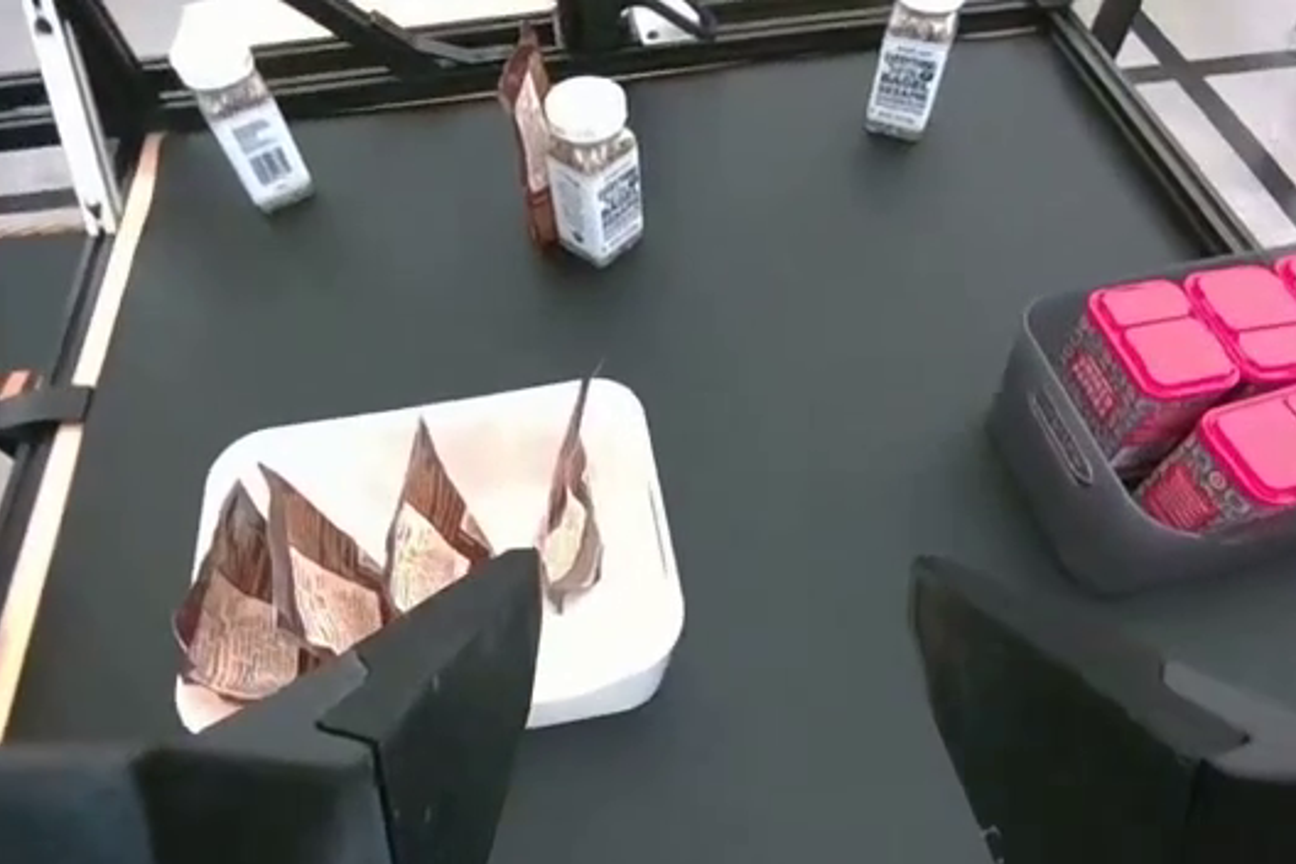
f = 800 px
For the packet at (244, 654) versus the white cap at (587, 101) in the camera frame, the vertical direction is down.
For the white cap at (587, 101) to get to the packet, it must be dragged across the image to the left.
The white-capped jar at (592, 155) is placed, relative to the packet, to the right in this shot.
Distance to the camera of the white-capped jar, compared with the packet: farther.
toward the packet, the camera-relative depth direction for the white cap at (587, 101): closer
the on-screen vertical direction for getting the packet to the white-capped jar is up
